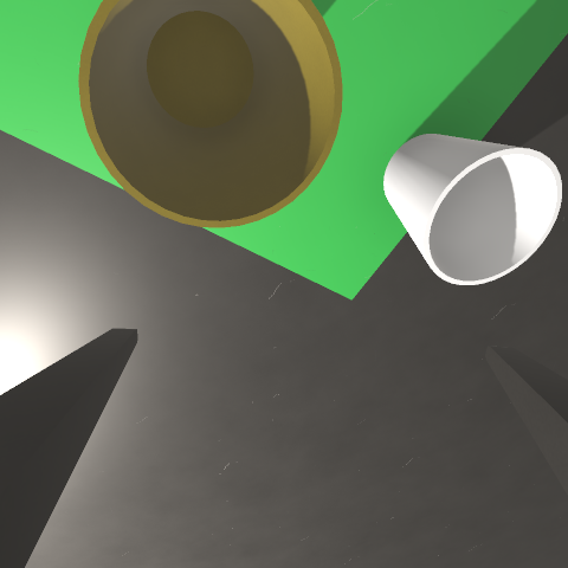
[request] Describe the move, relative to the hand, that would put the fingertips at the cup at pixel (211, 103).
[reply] That's 50 mm left, 60 mm up and 151 mm forward.
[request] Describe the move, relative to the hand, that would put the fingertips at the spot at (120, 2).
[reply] That's 58 mm left, 89 mm up and 45 mm forward.
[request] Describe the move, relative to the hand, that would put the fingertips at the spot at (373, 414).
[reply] That's 79 mm right, 224 mm down and 231 mm forward.
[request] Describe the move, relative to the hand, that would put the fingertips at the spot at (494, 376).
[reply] That's 201 mm right, 194 mm down and 255 mm forward.
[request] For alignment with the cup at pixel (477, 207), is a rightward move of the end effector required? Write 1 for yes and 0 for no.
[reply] 1
